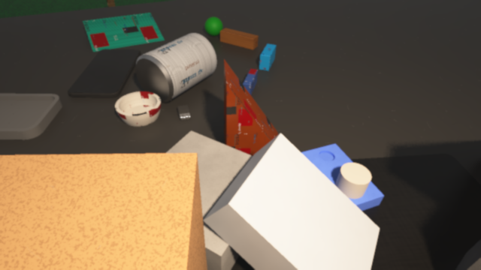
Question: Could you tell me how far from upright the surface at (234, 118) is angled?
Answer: 0°

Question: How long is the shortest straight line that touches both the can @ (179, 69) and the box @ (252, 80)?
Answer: 5.3 centimetres

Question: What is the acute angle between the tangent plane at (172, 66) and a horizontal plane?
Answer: 49°

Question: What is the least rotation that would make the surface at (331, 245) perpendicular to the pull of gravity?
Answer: 32°

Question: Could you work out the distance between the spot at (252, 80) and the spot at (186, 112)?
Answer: 11.6 centimetres

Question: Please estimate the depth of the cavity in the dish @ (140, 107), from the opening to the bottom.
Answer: 1.8 centimetres

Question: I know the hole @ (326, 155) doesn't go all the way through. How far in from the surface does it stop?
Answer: 0.3 centimetres

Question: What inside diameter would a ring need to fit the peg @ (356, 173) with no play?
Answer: 3.0 centimetres

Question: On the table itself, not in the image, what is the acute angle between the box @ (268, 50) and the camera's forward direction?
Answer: 16°

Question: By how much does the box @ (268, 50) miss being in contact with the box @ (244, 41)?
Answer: 4.1 centimetres

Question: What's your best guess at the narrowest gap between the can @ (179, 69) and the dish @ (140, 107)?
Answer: 0.7 centimetres

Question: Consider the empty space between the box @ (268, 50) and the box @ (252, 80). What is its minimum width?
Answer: 4.7 centimetres

